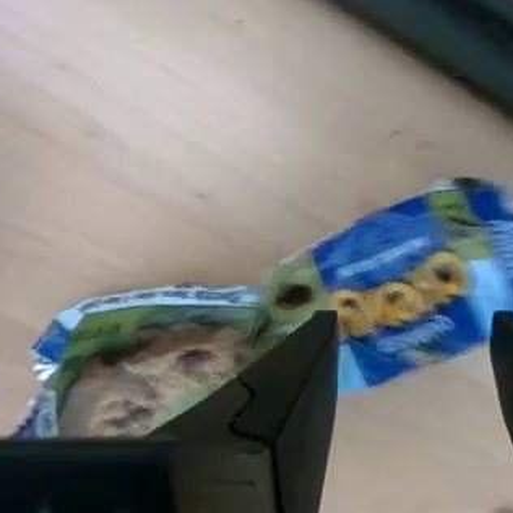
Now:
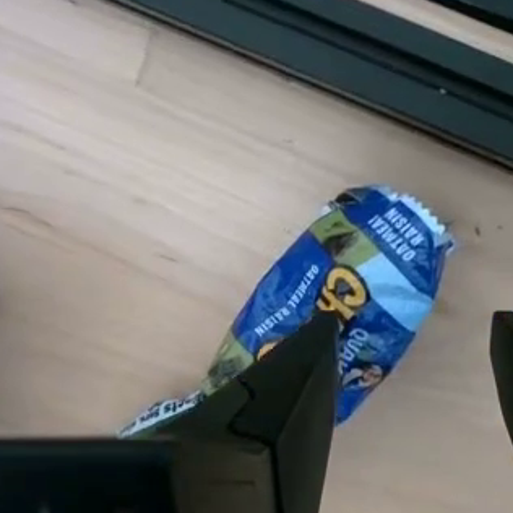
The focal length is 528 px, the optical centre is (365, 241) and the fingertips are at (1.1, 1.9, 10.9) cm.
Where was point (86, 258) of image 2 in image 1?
out of view
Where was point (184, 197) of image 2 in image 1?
[116, 69]
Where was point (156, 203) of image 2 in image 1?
[81, 72]
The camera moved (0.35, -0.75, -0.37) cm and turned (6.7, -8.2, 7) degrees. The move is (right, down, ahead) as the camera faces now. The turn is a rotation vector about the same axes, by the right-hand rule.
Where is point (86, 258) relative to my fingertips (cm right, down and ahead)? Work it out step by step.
In image 1: out of view, so can't triangulate
Depth by eye: about 14.3 cm
Right of the camera = (x - centre x) * depth / focal length = (86 - 365) * 14.3 / 528 = -7.6 cm
Down from the camera = (y - centre y) * depth / focal length = (258 - 241) * 14.3 / 528 = 0.5 cm
From the fingertips = (right, down, depth) - fingertips = (-7.6, 0.5, 14.3) - (1.1, 1.9, 10.9) = (-8.7, -1.4, 3.4) cm
Would closing now pinch that exact spot? no
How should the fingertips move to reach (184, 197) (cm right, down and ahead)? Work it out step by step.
In image 1: (116, 69)
Lens distortion: small
Corrected for the turn = (116, 69) rotated by (-6.7, 8.2, -7) degrees = (195, 167)
Disparity in y = 167 - 197 = -30 px
Pixels from centre = 167 - 241 = -74 px
Depth = (focal length * move down - pixels from centre * move ahead) / disparity = (528 * (-0.75) - (-74) * (-0.37)) / (-30) = (-396 - 27.38) / (-30) = -423.38 / (-30) = 14.1 cm
Right of the camera = (x - centre x) * depth / focal length = (184 - 365) * 14.1 / 528 = -4.8 cm
Down from the camera = (y - centre y) * depth / focal length = (197 - 241) * 14.1 / 528 = -1.2 cm
From the fingertips = (right, down, depth) - fingertips = (-4.8, -1.2, 14.1) - (1.1, 1.9, 10.9) = (-5.9, -3.1, 3.2) cm
Would closing now pinch that exact spot? no
